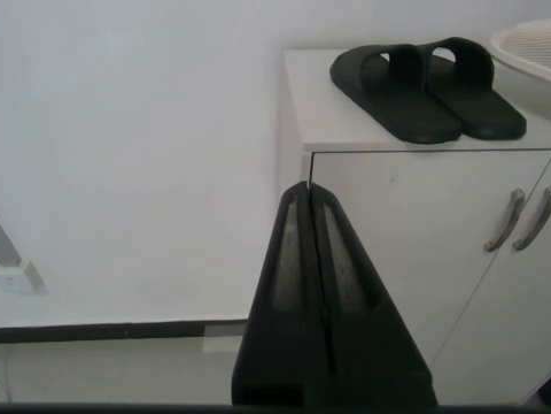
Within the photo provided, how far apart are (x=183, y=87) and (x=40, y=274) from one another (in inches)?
20.41

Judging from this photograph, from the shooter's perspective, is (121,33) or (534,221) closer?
(534,221)

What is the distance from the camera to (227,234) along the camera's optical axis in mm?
740

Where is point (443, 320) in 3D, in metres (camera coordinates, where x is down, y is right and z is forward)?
(0.160, 0.237, 0.525)

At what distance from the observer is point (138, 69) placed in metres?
0.533

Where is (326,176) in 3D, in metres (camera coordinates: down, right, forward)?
(-0.027, 0.045, 0.338)

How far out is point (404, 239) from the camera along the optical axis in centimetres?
40.6

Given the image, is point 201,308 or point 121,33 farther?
point 201,308

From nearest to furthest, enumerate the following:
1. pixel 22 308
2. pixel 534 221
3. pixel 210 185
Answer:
pixel 534 221, pixel 210 185, pixel 22 308

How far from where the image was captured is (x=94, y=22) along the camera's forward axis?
0.492 metres

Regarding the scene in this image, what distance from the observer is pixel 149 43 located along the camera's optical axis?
51.3 cm

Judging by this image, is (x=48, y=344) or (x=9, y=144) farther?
(x=48, y=344)

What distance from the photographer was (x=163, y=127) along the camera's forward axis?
1.933 feet

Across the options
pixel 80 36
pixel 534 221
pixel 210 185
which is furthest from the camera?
pixel 210 185

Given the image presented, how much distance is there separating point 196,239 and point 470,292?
48.8cm

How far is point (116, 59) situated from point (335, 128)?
0.359 meters

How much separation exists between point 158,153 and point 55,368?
626 mm

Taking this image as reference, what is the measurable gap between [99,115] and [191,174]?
0.167 metres

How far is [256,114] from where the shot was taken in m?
0.587

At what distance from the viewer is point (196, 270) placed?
0.800m

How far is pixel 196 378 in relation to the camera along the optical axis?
34.41 inches

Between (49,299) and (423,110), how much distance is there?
33.51 inches

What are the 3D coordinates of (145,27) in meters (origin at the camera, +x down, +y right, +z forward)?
(-0.240, -0.175, 0.501)
